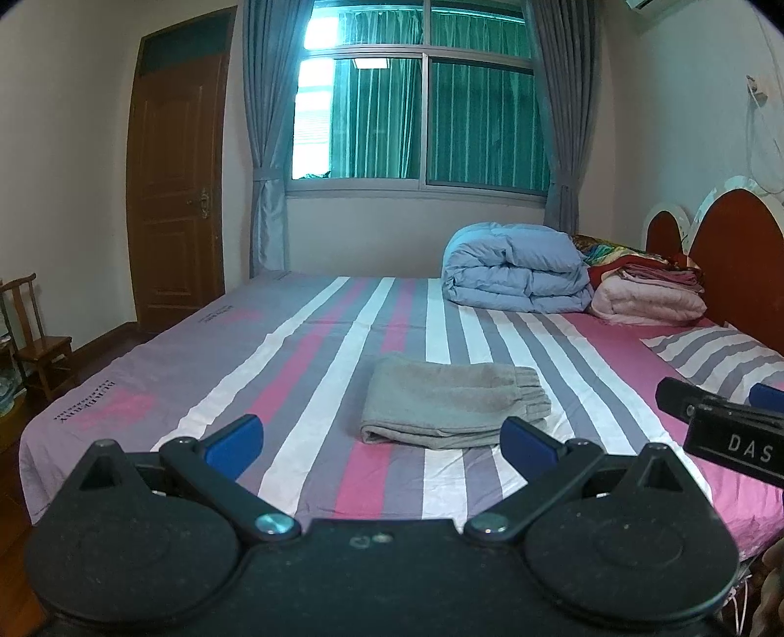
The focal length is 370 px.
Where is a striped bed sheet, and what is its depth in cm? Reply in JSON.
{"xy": [304, 353], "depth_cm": 80.8}
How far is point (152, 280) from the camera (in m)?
2.326
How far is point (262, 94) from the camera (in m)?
1.737
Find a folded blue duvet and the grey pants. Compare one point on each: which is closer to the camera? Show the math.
Folded blue duvet: pixel (514, 269), depth ≈ 120.1 cm
Grey pants: pixel (453, 404), depth ≈ 60.7 cm
Compare the depths: 60.7 < 120.1
Closer: grey pants
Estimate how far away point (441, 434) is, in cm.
51.7
